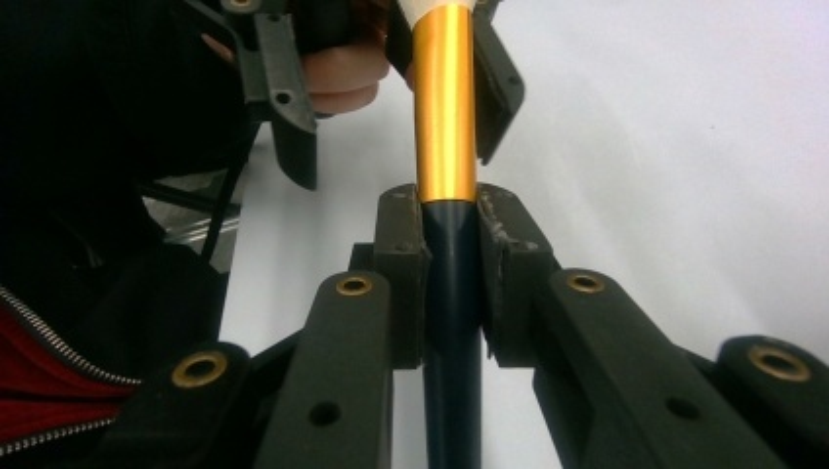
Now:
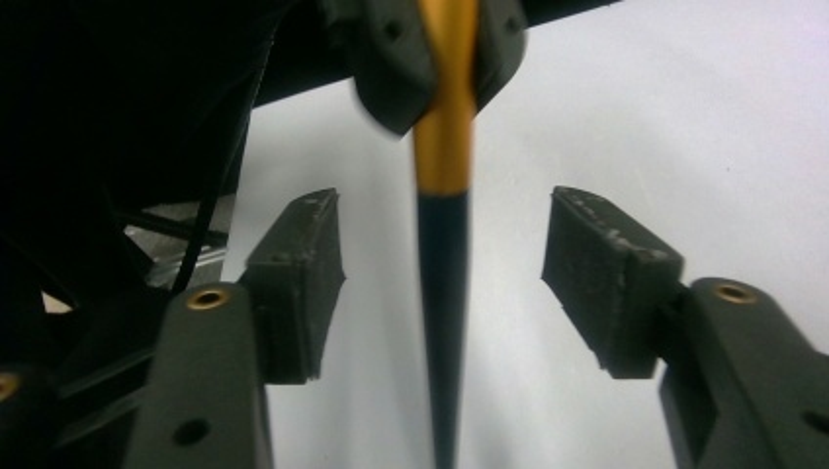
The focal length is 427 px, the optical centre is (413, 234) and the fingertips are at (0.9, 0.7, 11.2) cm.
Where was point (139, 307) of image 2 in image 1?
[163, 261]
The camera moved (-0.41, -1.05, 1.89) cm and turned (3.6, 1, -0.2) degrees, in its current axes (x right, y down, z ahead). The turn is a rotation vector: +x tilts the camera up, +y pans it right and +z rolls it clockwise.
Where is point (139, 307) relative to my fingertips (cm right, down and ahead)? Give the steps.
Match in image 1: (163, 261)
Lens distortion: small
Without the rotation = (163, 261) rotated by (-3.6, -1, 0.2) degrees = (151, 288)
Parallax in y = 288 - 307 = -19 px
Pixels from centre = 288 - 234 = 54 px
Depth = (focal length * move down - pixels from centre * move ahead) / parallax = (427 * (-1.05) - 54 * 1.89) / (-19) = (-448.35 - 102.06) / (-19) = -550.41 / (-19) = 29.0 cm
Right of the camera ~ -18.9 cm
Down from the camera ~ 5.0 cm
From the fingertips = (right, down, depth) - fingertips = (-18.9, 5.0, 29.0) - (0.9, 0.7, 11.2) = (-19.8, 4.3, 17.8) cm
Is that point where the fingertips would close? no
